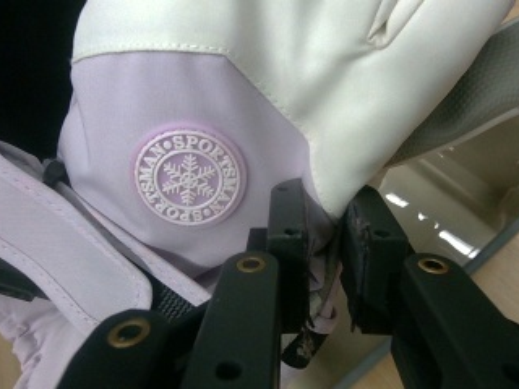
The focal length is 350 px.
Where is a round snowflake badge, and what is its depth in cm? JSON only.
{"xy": [187, 166], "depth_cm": 8.6}
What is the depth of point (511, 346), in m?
0.049
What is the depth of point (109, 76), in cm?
7.9
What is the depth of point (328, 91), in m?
0.083
